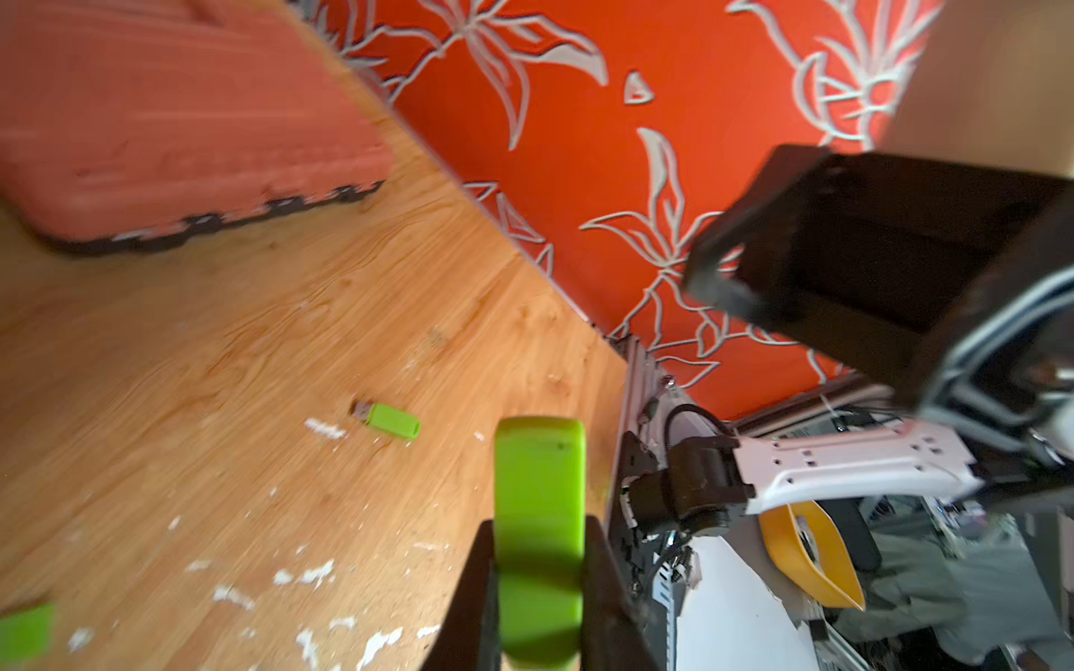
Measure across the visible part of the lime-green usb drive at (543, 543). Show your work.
Physical span ~ 1.9 cm
Opposite edges: (494, 543), (584, 543)
Span in pixels = 584 - 494 = 90 px
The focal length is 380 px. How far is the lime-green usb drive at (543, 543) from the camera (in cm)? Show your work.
Distance from the camera = focal length * physical span / span in pixels = 380 * 1.9 / 90 = 8.0 cm
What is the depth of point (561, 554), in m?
0.08
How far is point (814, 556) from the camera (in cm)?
75.0
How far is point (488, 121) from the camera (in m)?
0.59
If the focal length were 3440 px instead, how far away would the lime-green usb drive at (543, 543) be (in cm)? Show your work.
Distance from the camera = focal length * physical span / span in pixels = 3440 * 1.9 / 90 = 72.6 cm
